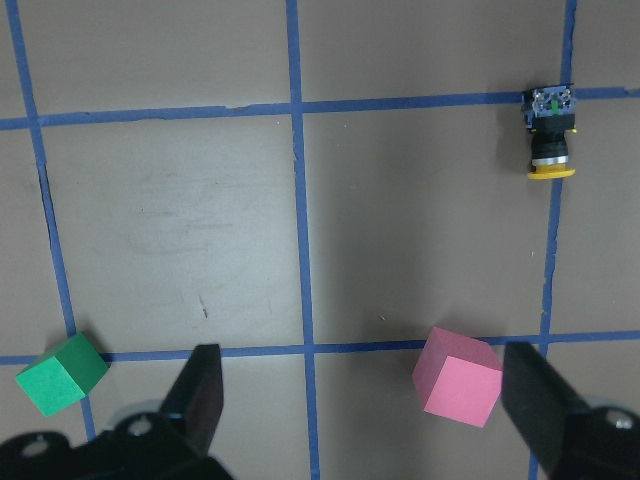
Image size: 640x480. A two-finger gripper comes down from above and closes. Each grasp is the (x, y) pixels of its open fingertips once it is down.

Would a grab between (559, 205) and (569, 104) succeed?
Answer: No

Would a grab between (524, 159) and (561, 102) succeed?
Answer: No

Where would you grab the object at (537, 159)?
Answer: [[511, 161], [582, 96]]

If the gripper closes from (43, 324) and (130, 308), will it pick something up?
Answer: No

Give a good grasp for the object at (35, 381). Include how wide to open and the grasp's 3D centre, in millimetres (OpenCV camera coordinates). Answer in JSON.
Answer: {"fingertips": [[43, 331], [88, 406]], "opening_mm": 87, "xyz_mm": [-253, 127, 451]}

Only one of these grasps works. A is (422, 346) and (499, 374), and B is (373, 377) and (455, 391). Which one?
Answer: A

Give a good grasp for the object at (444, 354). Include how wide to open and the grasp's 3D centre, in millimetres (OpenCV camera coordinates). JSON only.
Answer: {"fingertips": [[418, 351], [499, 382]], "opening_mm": 86, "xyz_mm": [124, 121, 441]}

